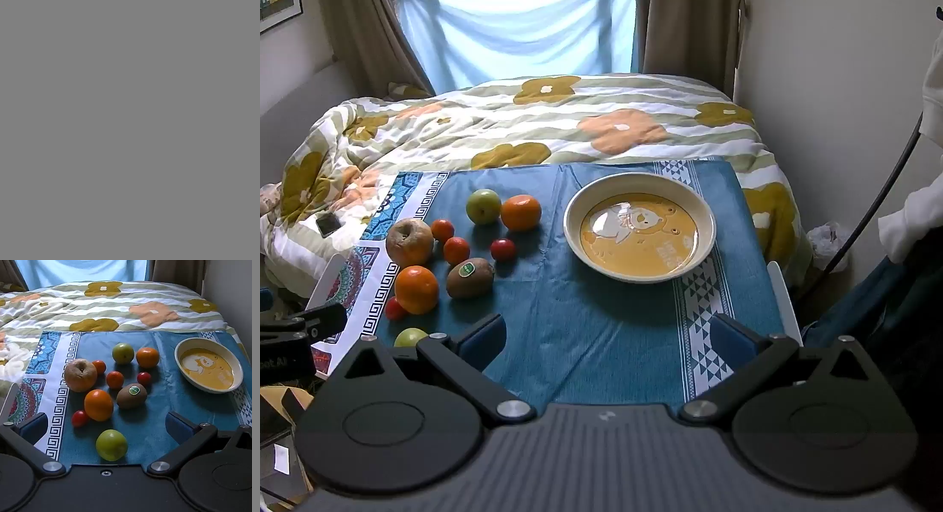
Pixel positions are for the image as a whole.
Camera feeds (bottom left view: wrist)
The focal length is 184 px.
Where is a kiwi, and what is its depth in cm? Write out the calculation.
Location: (131, 396)
Endpoints: (116, 400), (146, 391)
Size in pixels = sqrt((146 - 116)**2 + (400 - 391)**2) = 31 px
Physical size ~ 6.4 cm
Depth = focal length * physical size / size in pixels = 184 * 6.4 / 31 = 38.0 cm
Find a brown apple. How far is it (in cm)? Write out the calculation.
Location: (80, 374)
Endpoints: (80, 358), (80, 392)
Size in pixels = 392 - 358 = 34 px
Physical size ~ 7.2 cm
Depth = focal length * physical size / size in pixels = 184 * 7.2 / 34 = 39.0 cm
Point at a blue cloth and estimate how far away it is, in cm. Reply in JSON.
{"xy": [146, 422], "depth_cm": 34.7}
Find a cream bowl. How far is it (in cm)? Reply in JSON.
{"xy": [230, 359], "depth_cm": 43.5}
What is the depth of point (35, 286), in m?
1.591
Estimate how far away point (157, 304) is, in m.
1.073
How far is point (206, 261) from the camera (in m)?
1.206
